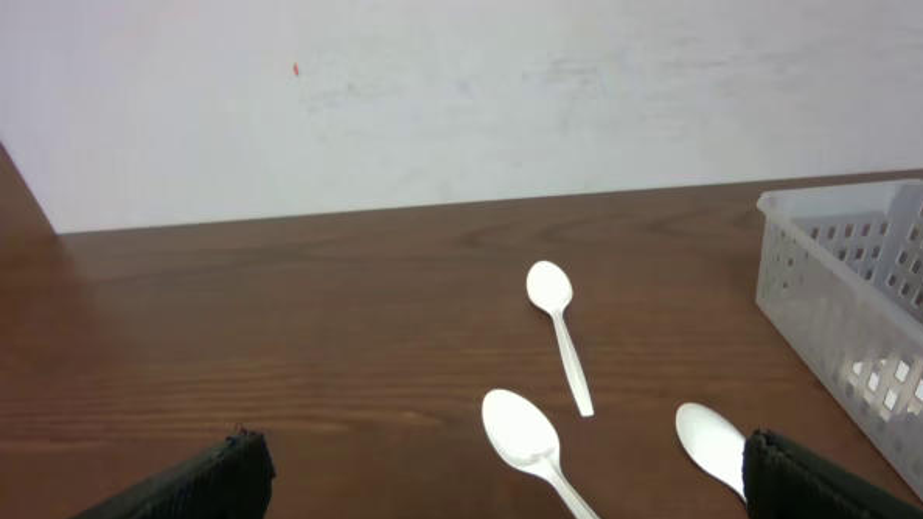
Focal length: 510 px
> Hooking the basket at pixel (833, 261) and towing it rightward across the picture would take it which way, away from the centre or toward the centre?
1: toward the centre 2: away from the centre
2
> For the basket at pixel (833, 261) to come late in a sideways sweep across the picture, which side should the sweep start on, left or right?
1: left 2: right
1
